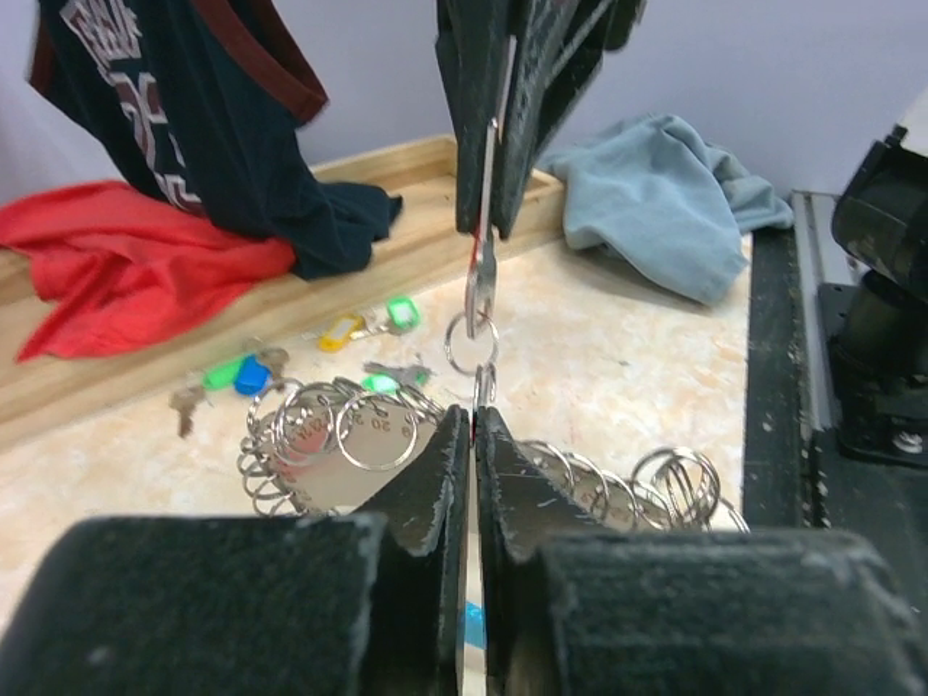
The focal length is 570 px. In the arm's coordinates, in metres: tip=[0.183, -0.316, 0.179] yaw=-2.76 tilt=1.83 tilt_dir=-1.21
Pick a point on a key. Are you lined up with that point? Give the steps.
Key: pixel (483, 273)
Where the gripper would land if lowered vertically: below the image
Gap right in the image ≈ 0.005 m
Gap up in the image ≈ 0.024 m
Image right, in the arm's axes = (cos(yaw), sin(yaw)) = (cos(-2.76), sin(-2.76)) = (-0.928, -0.372)
Image up, in the arm's axes = (-sin(yaw), cos(yaw)) = (0.372, -0.928)
Move = gap right × image right + gap up × image up = 0.005 × (-0.928, -0.372) + 0.024 × (0.372, -0.928) = (0.004, -0.024) m
Target = tip + move = (0.183, -0.316) + (0.004, -0.024) = (0.187, -0.340) m
Distance to move = √(0.004² + (-0.024)²) = 0.024 m
Lined up (within 0.02 m)? 0.024 ≥ 0.02, so no
